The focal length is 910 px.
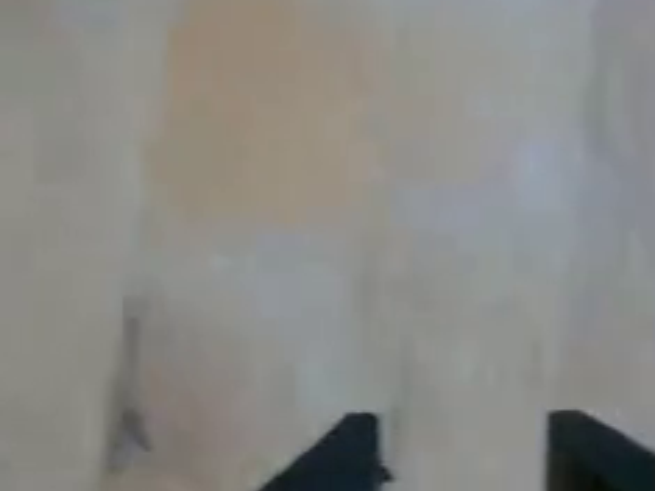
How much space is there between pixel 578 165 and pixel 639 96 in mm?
21

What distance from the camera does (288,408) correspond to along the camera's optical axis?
0.554 feet

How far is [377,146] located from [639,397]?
0.076 metres

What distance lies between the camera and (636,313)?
0.612ft

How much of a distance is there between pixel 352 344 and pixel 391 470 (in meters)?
0.025

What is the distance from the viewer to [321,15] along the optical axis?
176 millimetres

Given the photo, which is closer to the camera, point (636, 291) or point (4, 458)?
point (4, 458)

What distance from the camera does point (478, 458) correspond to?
6.94 inches

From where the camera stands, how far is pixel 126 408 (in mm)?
162

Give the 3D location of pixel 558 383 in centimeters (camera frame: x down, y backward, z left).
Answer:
(2.8, -18.1, -4.7)

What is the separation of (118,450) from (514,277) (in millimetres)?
83

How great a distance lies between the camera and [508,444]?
0.178m

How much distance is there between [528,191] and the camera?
7.21 inches

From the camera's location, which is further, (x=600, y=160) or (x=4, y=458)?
(x=600, y=160)

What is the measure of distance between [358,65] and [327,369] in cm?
5.9

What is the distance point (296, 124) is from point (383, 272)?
33 millimetres

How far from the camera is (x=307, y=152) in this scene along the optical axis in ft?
0.569

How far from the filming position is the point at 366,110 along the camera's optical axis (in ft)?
0.580

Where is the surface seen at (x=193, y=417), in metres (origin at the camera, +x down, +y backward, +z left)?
(0.031, -0.164, 0.024)

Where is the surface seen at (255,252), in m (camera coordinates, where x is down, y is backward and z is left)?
(0.002, -0.170, 0.013)
